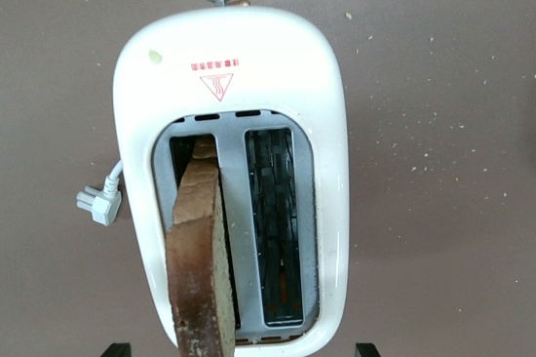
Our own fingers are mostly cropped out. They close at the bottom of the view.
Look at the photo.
Q1. Would a move to the left bring the gripper in line with the slice?
A1. Yes.

Q2. To aim straight at the slice, how far up or down in the tool frame should the gripper travel, in millimetres?
A2. up by 34

